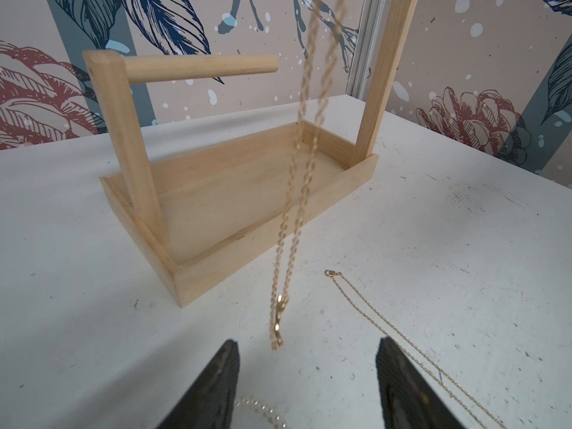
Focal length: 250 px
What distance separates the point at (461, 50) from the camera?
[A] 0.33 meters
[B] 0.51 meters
[B] 0.51 meters
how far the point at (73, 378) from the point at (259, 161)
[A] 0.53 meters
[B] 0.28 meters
[B] 0.28 meters
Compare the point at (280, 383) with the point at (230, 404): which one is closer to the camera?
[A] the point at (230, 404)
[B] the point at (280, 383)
[A] the point at (230, 404)
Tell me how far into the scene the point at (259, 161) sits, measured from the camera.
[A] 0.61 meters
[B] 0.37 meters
[B] 0.37 meters
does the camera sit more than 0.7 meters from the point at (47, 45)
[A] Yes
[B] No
[B] No
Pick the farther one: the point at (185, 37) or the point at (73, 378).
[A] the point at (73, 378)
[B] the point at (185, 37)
[B] the point at (185, 37)
